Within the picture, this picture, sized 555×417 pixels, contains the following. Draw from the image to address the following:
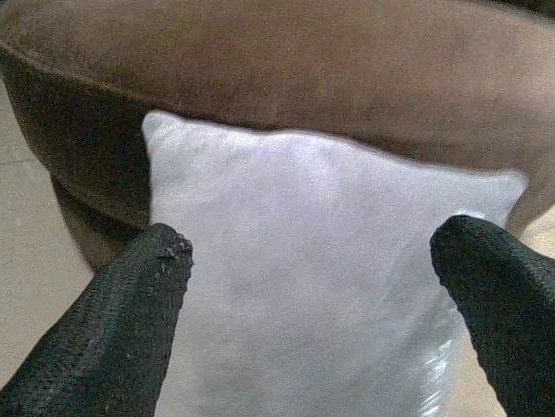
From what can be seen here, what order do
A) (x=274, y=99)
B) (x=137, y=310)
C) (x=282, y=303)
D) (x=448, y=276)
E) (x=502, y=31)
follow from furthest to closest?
(x=502, y=31), (x=274, y=99), (x=282, y=303), (x=448, y=276), (x=137, y=310)

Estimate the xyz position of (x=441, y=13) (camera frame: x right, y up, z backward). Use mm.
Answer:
(156, 186, -383)

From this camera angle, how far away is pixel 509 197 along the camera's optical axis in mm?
283

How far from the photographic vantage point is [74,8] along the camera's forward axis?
1.170 feet

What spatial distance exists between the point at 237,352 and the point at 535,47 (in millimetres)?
383

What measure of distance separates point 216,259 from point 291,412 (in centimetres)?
10.6

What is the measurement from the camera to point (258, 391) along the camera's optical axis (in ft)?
0.817

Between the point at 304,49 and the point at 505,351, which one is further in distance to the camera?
the point at 304,49

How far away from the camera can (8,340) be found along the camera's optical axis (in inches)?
20.84

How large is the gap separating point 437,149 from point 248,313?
0.203 metres

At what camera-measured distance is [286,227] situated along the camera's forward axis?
0.825 feet

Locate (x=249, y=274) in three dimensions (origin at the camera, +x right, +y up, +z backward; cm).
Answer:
(-1.7, -4.1, -24.9)

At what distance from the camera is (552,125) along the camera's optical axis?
1.183 ft

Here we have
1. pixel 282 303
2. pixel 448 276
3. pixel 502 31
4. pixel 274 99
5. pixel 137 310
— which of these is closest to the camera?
pixel 137 310

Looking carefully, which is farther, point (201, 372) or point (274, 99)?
point (274, 99)

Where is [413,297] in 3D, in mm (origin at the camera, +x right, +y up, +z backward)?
(86, -56, -252)

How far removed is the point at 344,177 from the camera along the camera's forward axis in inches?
10.33

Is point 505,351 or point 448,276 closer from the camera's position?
point 505,351

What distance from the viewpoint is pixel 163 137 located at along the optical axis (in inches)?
11.49

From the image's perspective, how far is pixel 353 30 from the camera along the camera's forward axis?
1.106ft

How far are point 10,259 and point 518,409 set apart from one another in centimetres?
72.8

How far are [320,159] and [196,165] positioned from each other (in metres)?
0.082

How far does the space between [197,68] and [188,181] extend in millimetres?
95
